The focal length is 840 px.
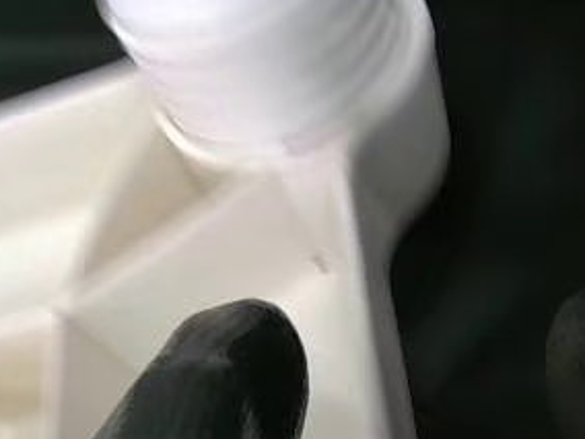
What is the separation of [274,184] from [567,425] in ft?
0.213

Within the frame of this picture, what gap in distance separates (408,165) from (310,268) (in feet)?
0.086

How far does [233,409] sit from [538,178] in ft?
0.323

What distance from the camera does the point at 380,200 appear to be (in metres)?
0.151

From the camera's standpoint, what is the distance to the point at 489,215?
15.2cm

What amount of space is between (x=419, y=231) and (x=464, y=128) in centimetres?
2.4

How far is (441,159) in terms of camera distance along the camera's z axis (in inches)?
6.28

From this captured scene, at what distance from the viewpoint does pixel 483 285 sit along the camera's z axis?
144 mm

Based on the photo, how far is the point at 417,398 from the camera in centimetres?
13.4

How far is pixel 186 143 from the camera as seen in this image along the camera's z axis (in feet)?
0.505

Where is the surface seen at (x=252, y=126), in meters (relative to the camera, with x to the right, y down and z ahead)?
(-0.007, -0.016, 0.145)

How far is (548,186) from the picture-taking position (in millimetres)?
151

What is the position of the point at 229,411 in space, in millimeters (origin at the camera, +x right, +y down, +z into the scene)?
(-5, 16, 71)

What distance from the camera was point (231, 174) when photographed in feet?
0.493

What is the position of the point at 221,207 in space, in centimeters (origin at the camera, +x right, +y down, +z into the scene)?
(-1.2, -0.2, 14.5)

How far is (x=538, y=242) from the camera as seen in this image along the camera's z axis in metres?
0.145

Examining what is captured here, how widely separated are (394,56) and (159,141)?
47mm
